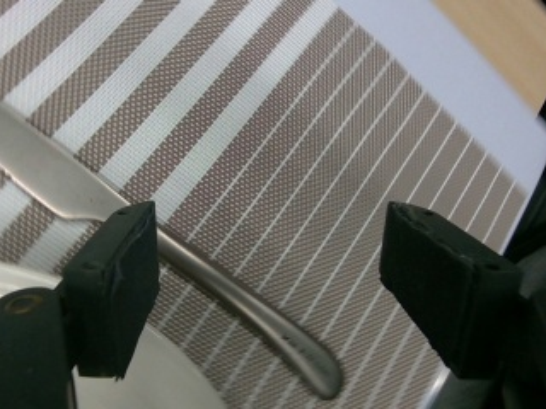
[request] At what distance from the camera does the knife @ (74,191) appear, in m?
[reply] about 0.140 m
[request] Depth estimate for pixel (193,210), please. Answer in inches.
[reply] about 6.1 in
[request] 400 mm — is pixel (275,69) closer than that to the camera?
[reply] yes
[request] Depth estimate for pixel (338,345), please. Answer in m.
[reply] about 0.175 m
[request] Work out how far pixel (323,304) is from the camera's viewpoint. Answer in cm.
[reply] about 17.4 cm
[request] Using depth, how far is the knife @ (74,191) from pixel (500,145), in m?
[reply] about 0.225 m
